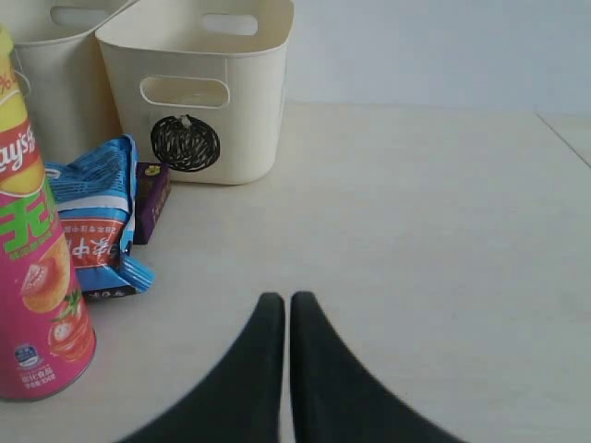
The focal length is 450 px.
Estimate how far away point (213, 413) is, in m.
0.066
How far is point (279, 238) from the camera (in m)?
0.409
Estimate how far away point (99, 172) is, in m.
0.351
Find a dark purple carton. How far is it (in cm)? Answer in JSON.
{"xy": [152, 174], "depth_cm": 43.1}
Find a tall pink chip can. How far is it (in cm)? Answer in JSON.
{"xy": [48, 341], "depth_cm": 25.7}
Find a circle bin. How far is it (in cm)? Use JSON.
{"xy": [196, 66], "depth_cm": 38.9}
